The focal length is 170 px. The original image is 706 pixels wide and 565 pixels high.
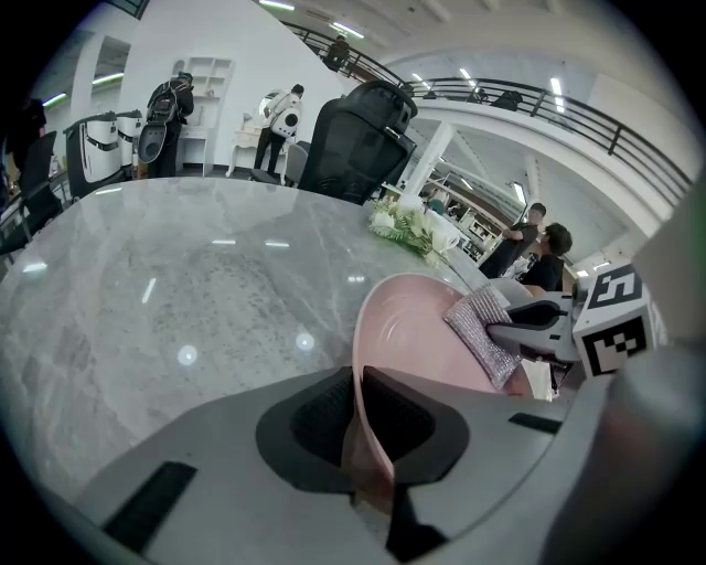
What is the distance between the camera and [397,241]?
359mm

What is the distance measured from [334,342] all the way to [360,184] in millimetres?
813

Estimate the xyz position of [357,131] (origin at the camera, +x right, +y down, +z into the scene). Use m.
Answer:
(0.004, -0.549, 0.470)

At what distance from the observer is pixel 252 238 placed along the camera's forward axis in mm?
179

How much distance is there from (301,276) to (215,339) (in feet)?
0.325

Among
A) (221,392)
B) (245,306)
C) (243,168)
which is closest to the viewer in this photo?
(221,392)

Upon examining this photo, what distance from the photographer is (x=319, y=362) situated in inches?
4.59

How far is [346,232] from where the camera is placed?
290mm

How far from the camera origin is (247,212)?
8.43 inches

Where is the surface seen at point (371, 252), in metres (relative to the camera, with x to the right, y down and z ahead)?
(0.024, -0.055, 0.272)

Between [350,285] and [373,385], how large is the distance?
0.387 ft

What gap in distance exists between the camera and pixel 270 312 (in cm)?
12.8

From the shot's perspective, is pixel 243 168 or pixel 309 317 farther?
pixel 243 168

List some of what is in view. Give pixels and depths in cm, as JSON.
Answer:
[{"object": "scrubber", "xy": [483, 330], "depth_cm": 19.1}]

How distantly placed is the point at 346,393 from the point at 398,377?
0.109 feet

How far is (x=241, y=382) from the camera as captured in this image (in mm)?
84

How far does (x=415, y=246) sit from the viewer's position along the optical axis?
345 millimetres

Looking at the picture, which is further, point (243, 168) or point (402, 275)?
point (243, 168)
